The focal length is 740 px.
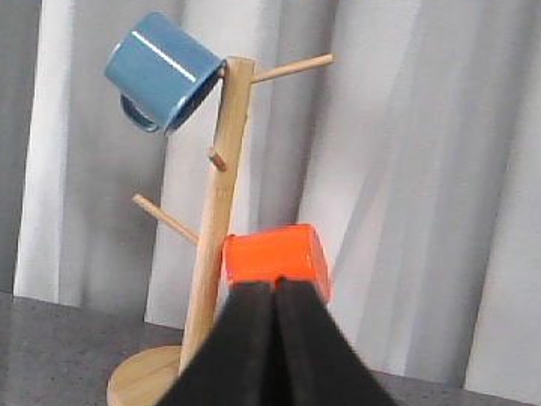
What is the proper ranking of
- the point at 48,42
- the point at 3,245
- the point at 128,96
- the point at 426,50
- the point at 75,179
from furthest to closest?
the point at 3,245, the point at 75,179, the point at 48,42, the point at 426,50, the point at 128,96

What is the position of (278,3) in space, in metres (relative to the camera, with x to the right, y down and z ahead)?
(0.007, -0.174, 0.636)

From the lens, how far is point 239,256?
569 mm

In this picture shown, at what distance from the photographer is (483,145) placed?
66.6cm

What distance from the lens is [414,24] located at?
1.994 feet

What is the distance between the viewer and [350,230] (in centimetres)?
67.7

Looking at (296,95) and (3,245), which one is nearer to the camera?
(296,95)

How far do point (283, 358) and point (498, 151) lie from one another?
61.1 cm

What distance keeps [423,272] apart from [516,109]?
0.560 ft

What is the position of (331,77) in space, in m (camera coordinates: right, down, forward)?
(0.054, -0.111, 0.651)

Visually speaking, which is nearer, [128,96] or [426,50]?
[128,96]

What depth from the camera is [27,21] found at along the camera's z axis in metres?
0.693

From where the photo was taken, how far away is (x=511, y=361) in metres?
0.705

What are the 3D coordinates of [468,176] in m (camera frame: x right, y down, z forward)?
(0.179, -0.024, 0.673)

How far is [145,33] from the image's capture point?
1.754 feet

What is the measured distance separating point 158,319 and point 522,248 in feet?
1.171

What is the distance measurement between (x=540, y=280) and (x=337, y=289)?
0.181m

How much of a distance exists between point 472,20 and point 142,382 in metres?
0.408

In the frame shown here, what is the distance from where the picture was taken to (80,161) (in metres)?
0.710

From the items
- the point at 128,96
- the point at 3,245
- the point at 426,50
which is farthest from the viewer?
the point at 3,245

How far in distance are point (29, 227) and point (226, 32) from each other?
0.280 metres

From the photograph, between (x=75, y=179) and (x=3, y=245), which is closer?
(x=75, y=179)

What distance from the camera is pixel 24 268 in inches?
29.62
